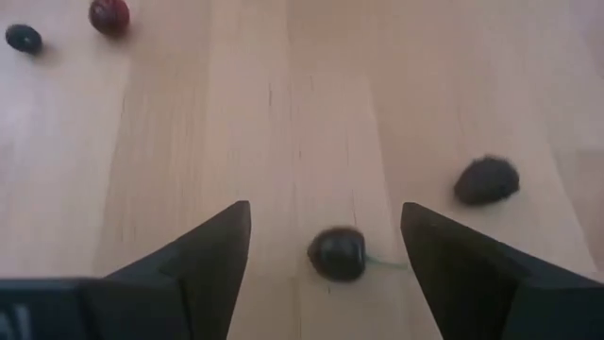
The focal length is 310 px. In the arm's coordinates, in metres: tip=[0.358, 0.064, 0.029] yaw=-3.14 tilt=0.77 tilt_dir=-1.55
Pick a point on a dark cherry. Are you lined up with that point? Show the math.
Dark cherry: at (337, 254)
Going straight down, the gripper lands at: (326, 241)
Error right in the image ≈ 0.004 m
Error up in the image ≈ -0.006 m
Image right, in the arm's axes = (cos(yaw), sin(yaw)) = (cos(-3.14), sin(-3.14)) = (-1.000, -0.002)
Image up, in the arm's axes = (-sin(yaw), cos(yaw)) = (0.002, -1.000)
Move = error right × image right + error up × image up = 0.004 × (-1.000, -0.002) + (-0.006) × (0.002, -1.000) = (-0.004, 0.006) m
Target = tip + move = (0.358, 0.064) + (-0.004, 0.006) = (0.354, 0.070) m
Distance to move = √((-0.004)² + 0.006²) = 0.007 m
Lined up (within 0.02 m)? 0.007 < 0.02, so yes
